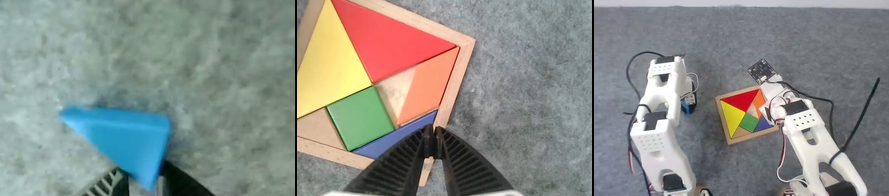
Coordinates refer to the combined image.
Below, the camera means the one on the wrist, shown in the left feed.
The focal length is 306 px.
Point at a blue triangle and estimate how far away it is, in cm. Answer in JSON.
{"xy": [120, 139], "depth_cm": 10.0}
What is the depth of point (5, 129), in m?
0.10
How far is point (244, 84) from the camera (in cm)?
9.5
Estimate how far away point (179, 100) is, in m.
0.10
